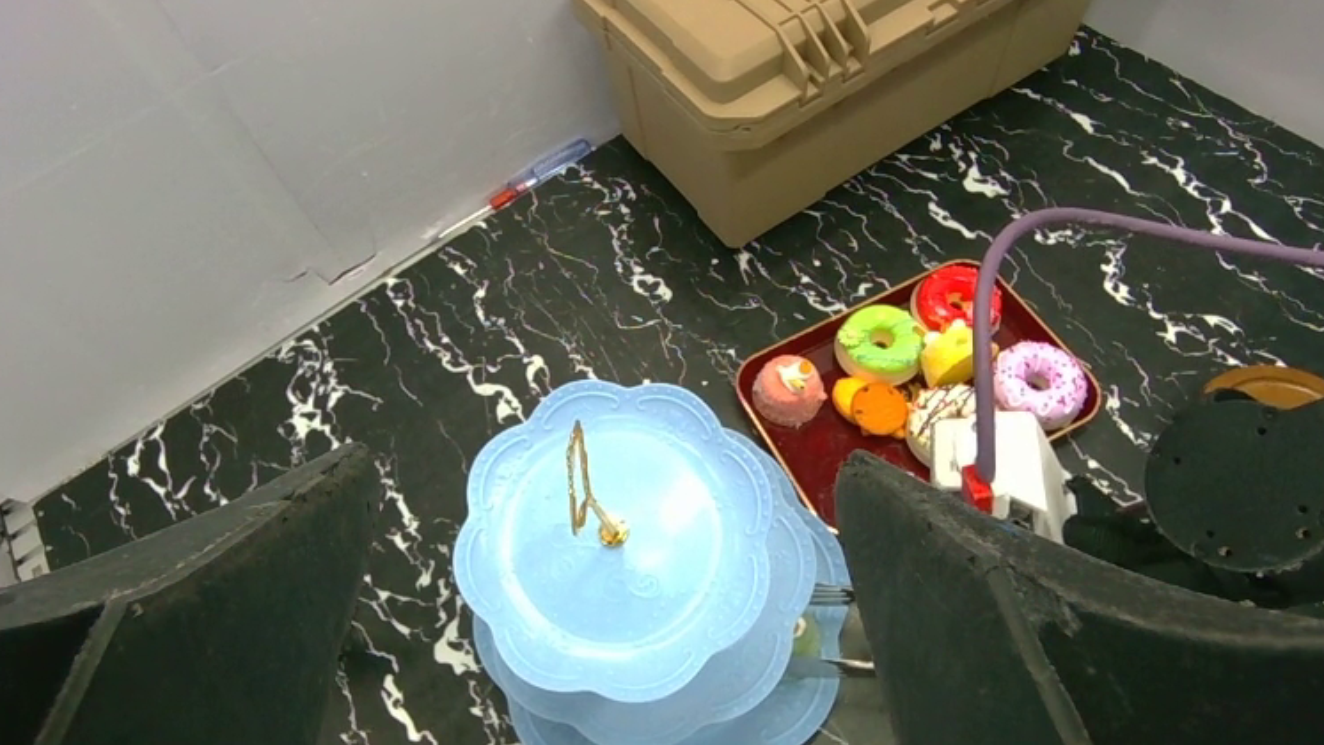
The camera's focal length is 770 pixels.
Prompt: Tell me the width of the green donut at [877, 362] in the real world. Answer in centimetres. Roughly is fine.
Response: 7 centimetres.

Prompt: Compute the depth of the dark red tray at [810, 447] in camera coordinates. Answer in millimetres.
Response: 596 millimetres.

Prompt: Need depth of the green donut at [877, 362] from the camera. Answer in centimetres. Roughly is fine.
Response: 59 centimetres.

